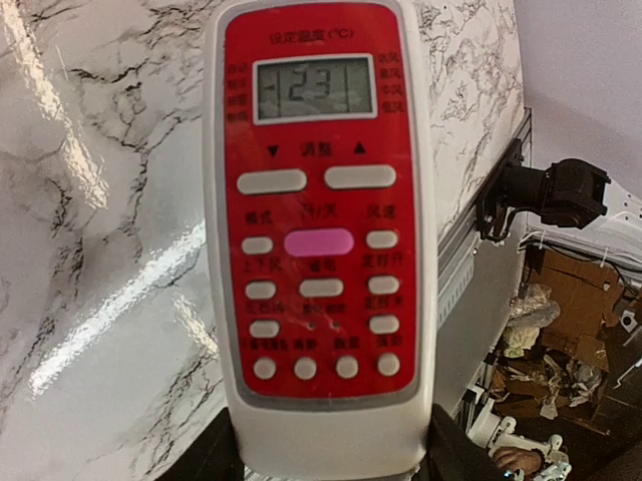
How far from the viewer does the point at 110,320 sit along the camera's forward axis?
0.123 m

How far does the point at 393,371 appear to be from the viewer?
7.5 centimetres

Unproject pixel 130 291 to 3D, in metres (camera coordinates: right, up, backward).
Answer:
(-0.084, -0.019, -0.128)

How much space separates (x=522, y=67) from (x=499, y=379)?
10.872 ft

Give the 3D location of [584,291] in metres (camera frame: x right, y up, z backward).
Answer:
(1.803, -0.304, -1.901)

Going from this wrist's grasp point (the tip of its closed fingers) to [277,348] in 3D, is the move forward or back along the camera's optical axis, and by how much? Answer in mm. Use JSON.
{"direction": "back", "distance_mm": 18}

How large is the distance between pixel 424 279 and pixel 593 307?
8.830 ft

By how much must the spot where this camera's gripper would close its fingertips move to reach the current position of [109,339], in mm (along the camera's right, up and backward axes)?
(-96, 13, -31)

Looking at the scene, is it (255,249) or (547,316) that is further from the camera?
(547,316)

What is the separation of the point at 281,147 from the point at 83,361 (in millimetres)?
128

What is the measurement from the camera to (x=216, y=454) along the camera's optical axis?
2.85 inches

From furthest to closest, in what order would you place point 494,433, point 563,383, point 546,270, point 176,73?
point 563,383, point 546,270, point 494,433, point 176,73

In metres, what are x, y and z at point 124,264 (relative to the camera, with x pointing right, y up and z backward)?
(-0.084, -0.007, -0.124)

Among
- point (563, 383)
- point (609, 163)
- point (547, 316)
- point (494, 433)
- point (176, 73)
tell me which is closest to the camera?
point (176, 73)

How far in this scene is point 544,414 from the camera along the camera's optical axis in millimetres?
2920

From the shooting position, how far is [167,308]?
0.143m

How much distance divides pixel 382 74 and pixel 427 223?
0.115 feet

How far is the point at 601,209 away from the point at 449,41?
10.95 inches

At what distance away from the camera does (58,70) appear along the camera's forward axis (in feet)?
0.274

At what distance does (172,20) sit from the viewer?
108mm

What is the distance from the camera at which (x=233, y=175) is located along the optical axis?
7.1 centimetres

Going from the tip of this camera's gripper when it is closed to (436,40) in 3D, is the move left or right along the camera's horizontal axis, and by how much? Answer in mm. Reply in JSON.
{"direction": "right", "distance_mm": 94}

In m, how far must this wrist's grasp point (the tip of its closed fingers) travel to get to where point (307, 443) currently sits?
0.017

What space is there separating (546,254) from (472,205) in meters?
1.964

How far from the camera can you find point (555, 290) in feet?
6.748

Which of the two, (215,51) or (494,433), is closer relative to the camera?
(215,51)
